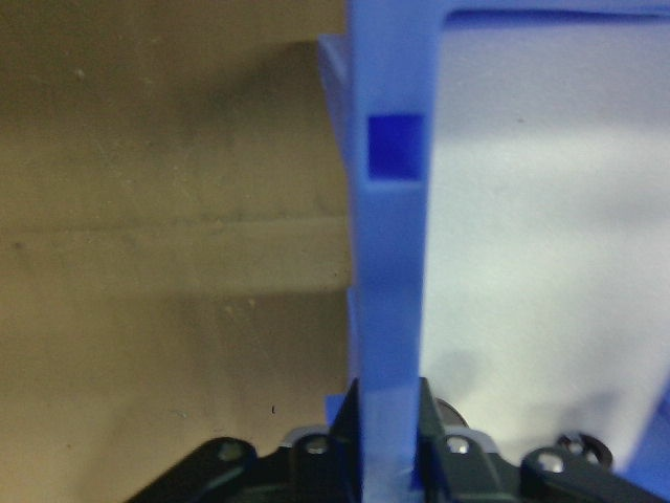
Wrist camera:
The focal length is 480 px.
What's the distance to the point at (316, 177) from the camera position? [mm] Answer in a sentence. The camera is separated from the point at (316, 177) by 240 millimetres.
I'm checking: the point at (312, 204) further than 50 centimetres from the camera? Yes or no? No.
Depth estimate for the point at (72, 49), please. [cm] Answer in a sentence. The camera is separated from the point at (72, 49) by 21.2 centimetres.
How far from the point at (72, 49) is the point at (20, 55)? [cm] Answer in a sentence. Measured in 3D, the distance from the point at (20, 55) to the point at (72, 49) is 2.3 centimetres.
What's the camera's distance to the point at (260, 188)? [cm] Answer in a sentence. The point at (260, 188) lies at roughly 24.2 centimetres from the camera.
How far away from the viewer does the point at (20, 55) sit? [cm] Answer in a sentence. The point at (20, 55) lies at roughly 21.2 centimetres from the camera.
